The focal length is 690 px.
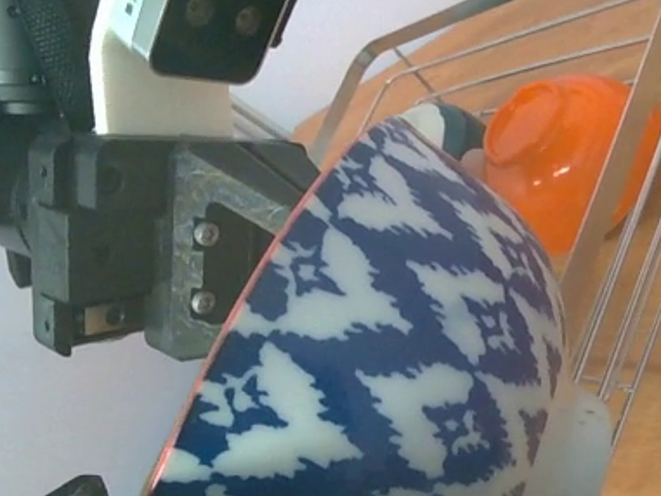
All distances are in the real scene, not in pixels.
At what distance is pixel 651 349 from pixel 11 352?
26.21 inches

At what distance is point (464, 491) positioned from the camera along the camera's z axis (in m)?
0.08

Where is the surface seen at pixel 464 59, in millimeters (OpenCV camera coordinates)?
(129, -180, 653)

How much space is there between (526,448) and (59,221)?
152mm

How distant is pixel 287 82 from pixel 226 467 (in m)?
0.83

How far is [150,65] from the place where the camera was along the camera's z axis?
19.8cm

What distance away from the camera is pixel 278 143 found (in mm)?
225

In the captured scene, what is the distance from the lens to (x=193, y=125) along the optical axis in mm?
226

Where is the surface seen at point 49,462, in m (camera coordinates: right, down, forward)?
(-0.305, 0.234, 0.760)

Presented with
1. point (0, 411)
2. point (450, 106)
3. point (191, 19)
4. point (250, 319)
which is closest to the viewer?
point (250, 319)

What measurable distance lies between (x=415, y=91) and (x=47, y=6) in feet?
1.66

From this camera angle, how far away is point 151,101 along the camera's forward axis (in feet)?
0.70

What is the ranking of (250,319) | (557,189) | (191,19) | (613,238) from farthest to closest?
(613,238) > (557,189) > (191,19) > (250,319)

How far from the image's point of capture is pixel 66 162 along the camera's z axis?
7.74 inches

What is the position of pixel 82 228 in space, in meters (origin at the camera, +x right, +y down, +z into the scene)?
(-0.070, -0.005, 0.200)

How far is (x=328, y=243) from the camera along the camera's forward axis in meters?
0.09

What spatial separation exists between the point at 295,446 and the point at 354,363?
12 mm

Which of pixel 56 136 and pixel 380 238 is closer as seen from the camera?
pixel 380 238

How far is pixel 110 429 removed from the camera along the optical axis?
801 mm

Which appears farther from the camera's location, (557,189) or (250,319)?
(557,189)

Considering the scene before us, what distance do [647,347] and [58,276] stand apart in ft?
0.92

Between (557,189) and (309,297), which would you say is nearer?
(309,297)

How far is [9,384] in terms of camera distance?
0.75 m
